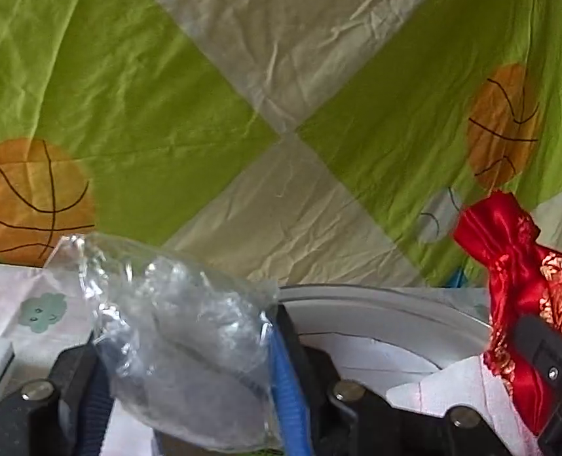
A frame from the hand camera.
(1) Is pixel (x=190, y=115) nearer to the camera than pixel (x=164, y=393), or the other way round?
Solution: Pixel (x=164, y=393)
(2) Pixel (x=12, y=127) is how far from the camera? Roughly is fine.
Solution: 11 inches
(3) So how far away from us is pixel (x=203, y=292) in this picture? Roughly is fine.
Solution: 4 inches
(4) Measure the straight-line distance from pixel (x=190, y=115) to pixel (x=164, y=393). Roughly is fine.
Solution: 11 inches
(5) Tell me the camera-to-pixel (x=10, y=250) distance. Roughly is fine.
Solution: 14 inches
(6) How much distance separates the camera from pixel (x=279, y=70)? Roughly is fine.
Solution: 13 inches
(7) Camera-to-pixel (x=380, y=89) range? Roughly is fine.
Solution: 15 inches
